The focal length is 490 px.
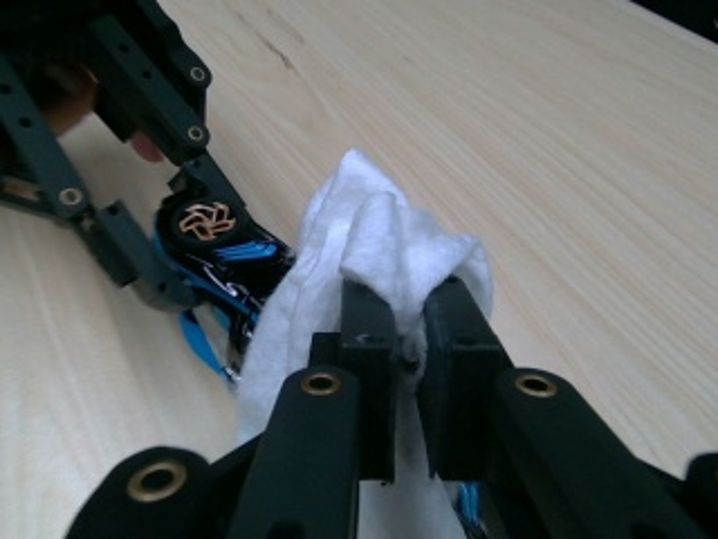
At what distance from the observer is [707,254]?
0.250 meters

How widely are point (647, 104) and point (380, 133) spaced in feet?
0.640

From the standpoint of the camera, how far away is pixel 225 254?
0.537ft

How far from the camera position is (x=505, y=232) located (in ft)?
0.814

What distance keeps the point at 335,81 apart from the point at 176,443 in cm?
24.6

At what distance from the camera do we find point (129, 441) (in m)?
0.168

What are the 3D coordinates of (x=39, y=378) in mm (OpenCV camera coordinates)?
(-120, 41, 179)

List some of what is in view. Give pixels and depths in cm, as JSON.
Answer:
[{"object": "white wipe", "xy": [369, 241], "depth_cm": 8.6}]

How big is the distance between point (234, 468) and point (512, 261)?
19.9 centimetres

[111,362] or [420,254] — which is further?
[111,362]

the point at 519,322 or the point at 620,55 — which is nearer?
the point at 519,322

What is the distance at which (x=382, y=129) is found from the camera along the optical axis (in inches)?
11.58

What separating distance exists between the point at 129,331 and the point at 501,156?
219 mm

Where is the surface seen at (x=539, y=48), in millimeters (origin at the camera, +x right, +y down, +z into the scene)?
(140, -171, 379)

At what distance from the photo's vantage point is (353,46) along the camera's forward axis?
1.173 ft

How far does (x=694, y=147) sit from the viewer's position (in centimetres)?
31.0

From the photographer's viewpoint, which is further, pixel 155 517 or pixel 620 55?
pixel 620 55

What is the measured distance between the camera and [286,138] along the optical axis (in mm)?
282
